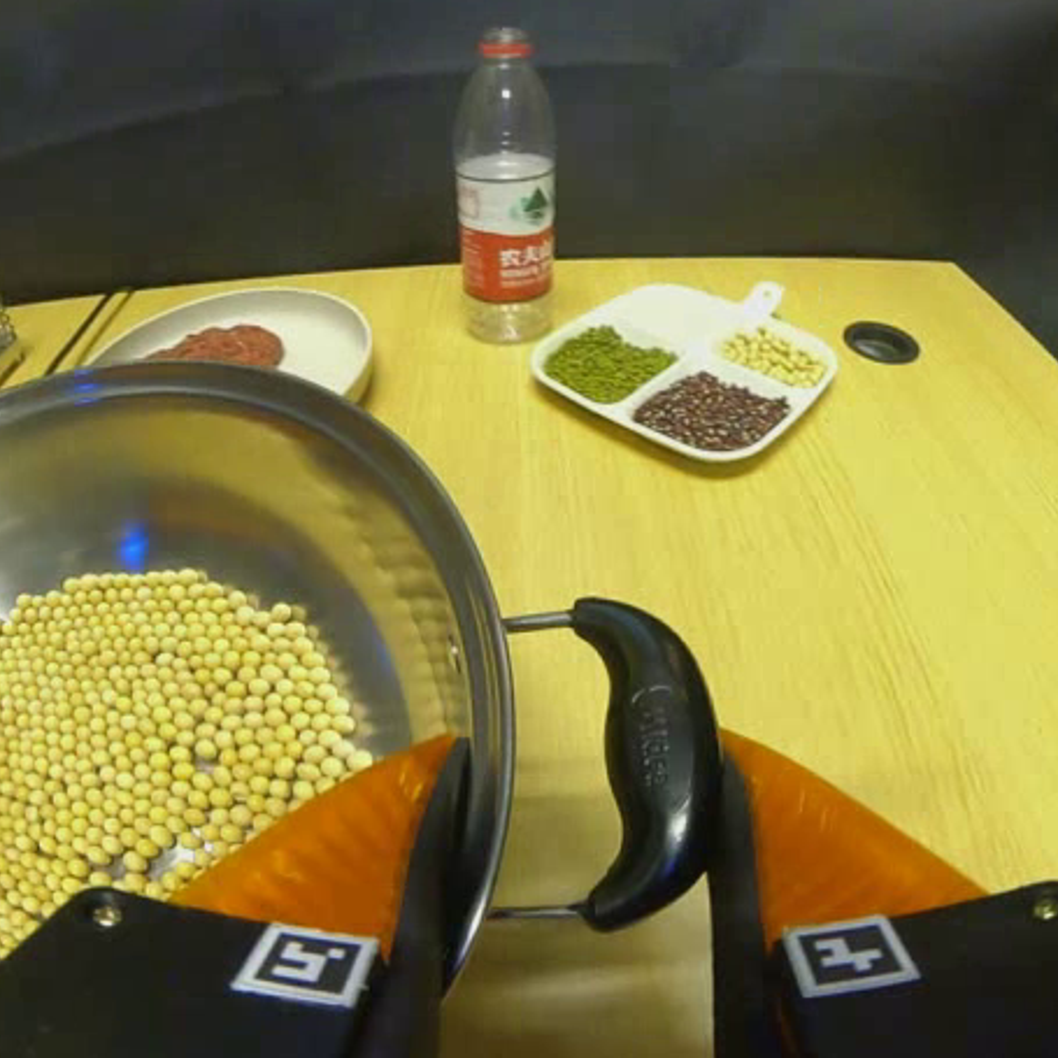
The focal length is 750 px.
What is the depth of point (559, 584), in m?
0.331
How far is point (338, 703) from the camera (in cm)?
18.8
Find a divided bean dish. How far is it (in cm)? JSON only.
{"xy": [666, 319], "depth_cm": 49.2}
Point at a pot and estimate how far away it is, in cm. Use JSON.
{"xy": [149, 463], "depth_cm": 21.7}
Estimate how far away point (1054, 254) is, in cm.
58.3
